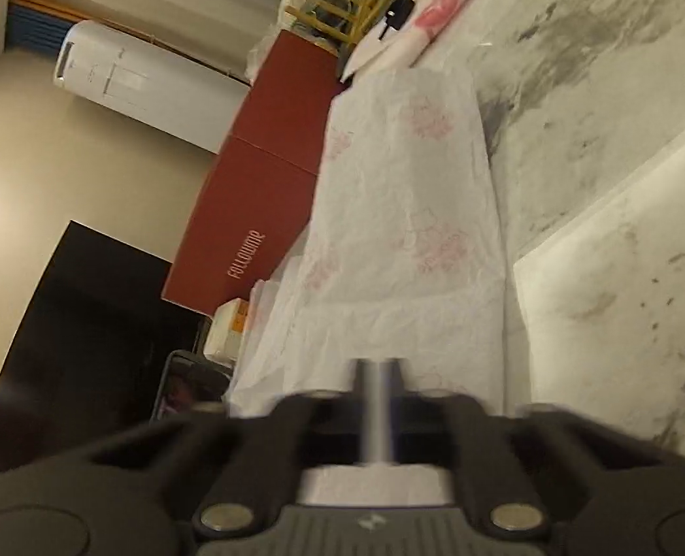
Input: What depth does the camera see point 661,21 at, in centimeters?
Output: It's 13.1 cm away.
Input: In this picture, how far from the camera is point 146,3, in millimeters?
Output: Roughly 2091 mm.
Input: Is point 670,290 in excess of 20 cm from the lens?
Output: no
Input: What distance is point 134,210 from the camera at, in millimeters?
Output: I'd estimate 2085 mm.
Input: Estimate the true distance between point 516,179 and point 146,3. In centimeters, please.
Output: About 259.8 cm.
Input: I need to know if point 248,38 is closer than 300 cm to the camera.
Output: yes
